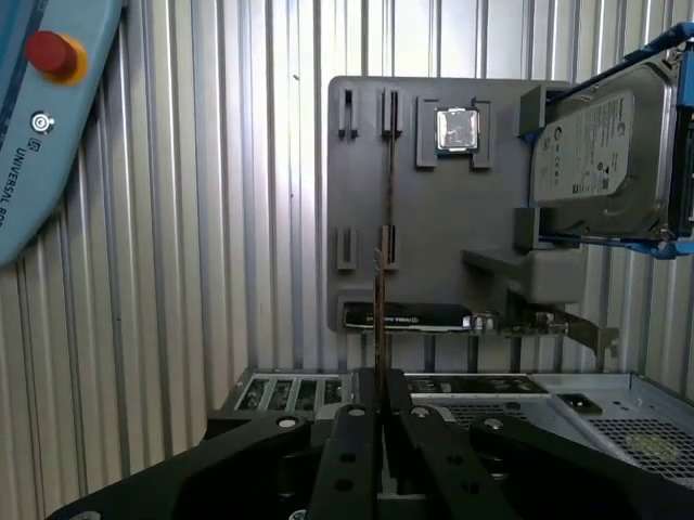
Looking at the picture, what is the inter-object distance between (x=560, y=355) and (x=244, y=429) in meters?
0.358

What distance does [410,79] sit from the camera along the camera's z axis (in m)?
0.351

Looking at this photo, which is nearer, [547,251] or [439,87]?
[547,251]

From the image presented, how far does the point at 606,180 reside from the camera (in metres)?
0.262

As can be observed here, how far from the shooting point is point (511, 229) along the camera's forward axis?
36.7 cm

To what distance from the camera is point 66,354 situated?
14.80 inches

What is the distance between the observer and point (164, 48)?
0.352m

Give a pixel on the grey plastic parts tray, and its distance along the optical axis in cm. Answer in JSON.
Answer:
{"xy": [358, 195], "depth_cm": 36.1}

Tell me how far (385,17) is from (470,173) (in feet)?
0.485

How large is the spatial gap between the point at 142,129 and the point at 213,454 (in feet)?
1.103

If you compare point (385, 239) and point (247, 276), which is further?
point (247, 276)

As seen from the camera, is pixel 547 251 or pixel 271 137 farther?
pixel 271 137

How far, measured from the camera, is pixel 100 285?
0.370 m

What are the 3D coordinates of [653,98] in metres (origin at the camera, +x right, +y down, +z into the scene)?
(0.163, -0.089, 0.226)

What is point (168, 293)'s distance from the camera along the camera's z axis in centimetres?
37.3

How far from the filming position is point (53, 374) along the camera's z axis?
380mm

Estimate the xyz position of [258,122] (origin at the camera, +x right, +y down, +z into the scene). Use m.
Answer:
(-0.075, -0.120, 0.360)

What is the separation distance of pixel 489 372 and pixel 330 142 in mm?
248
